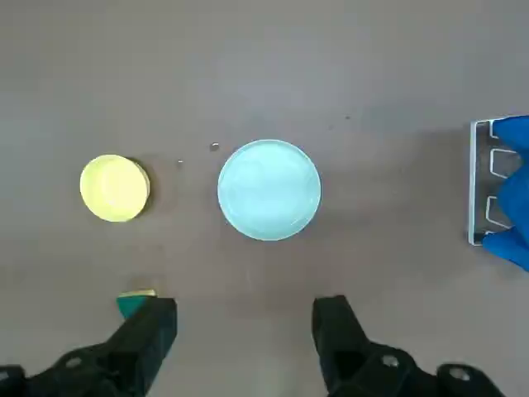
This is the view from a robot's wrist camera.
[request] depth from camera for the pale mint IKEA plate seen at (x=269, y=190)
(Unit: cm)
[reply] 58.8 centimeters
[request] would the pale mint IKEA plate seen at (x=269, y=190) be more than 9 centimeters across
[reply] yes
[request] From where this photo was taken, how far away is the small yellow dish seen at (x=114, y=184) in cm?
[reply] 59.2 centimeters
